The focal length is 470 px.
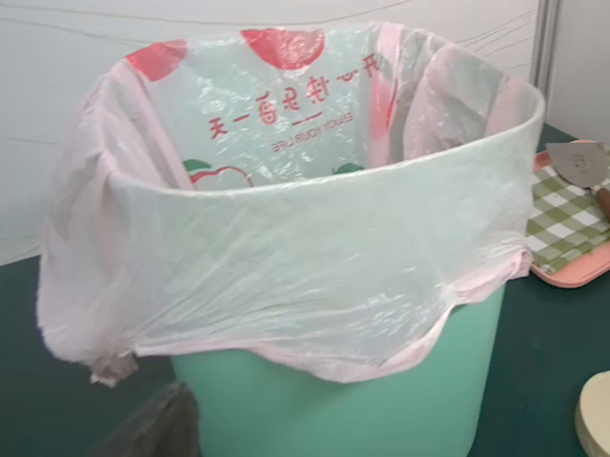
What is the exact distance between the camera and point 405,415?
27.1 cm

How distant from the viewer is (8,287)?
585mm

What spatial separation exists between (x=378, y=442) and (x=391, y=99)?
210mm

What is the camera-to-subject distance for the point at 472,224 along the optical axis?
201 millimetres

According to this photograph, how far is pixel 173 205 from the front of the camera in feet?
0.582

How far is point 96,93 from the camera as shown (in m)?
0.259

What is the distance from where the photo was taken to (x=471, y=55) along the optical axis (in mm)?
277

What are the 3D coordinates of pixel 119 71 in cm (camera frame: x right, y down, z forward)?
(-9.8, -8.4, 28.6)

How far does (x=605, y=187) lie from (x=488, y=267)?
0.487 meters

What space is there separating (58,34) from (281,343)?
0.462m

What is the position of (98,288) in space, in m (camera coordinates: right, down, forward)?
(-0.080, 0.020, 0.228)

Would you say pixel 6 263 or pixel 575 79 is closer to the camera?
pixel 6 263

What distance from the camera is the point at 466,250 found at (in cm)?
20.5

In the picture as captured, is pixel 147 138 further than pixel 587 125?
No

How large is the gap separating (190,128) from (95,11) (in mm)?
277

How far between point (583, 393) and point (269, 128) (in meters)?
0.312

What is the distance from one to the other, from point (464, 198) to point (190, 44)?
22.1cm

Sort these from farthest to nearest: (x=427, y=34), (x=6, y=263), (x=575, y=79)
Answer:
(x=575, y=79) → (x=6, y=263) → (x=427, y=34)

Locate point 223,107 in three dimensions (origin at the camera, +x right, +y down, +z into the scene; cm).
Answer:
(-5.4, -8.2, 35.0)

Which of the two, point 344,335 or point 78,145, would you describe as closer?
point 344,335

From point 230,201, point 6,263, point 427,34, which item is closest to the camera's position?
point 230,201

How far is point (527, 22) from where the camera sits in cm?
76.2

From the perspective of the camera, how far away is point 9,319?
0.548 metres
